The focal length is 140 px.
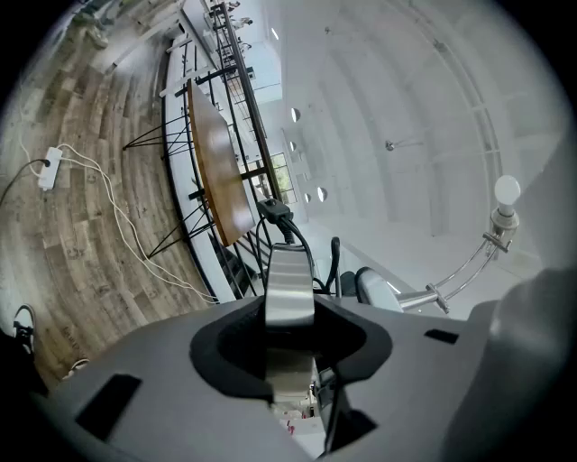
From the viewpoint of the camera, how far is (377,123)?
92.31 inches

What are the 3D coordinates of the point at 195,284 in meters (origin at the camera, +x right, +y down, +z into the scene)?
(-0.866, 0.493, 1.064)

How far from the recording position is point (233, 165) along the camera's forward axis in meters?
0.909

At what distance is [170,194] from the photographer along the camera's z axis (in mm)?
1003

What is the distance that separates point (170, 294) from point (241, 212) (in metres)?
0.828

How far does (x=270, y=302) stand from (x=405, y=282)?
6.670 ft

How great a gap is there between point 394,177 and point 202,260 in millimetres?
3901

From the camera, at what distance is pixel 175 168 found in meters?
1.011

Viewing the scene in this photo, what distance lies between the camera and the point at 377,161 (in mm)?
2924

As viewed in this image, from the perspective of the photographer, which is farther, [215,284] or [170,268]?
[215,284]

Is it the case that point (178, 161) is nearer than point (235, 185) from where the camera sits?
No

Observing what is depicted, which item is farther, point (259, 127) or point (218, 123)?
point (259, 127)

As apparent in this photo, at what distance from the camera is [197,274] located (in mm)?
1144

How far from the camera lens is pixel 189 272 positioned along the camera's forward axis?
1.046m

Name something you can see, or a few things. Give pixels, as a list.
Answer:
- flat brushed-metal strip [289,280]
- black cable [285,227]

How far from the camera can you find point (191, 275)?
1056mm

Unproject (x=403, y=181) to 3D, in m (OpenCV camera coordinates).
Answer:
(2.503, -1.087, 2.363)

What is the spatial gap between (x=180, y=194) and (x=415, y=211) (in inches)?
153.85
